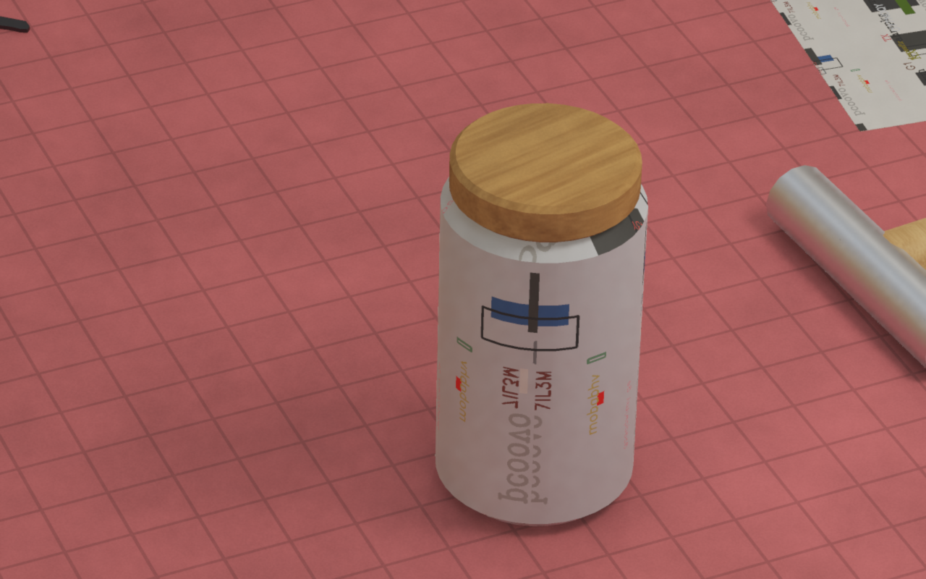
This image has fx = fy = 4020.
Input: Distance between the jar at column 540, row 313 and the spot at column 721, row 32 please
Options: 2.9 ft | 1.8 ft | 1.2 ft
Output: 1.2 ft
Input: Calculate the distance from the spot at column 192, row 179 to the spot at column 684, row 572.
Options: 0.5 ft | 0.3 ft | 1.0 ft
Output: 1.0 ft
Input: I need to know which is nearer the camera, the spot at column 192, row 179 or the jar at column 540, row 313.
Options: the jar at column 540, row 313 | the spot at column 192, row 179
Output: the jar at column 540, row 313
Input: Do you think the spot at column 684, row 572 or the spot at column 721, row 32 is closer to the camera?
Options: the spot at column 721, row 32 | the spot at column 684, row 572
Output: the spot at column 684, row 572
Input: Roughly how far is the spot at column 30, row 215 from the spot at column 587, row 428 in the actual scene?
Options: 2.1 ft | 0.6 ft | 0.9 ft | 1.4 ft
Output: 0.9 ft
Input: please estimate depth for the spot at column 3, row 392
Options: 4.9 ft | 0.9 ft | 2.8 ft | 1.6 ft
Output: 4.9 ft
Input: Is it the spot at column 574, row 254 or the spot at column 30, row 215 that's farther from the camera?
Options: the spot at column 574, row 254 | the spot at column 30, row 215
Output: the spot at column 30, row 215
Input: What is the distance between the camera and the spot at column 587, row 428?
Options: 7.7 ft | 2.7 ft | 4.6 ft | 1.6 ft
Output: 4.6 ft
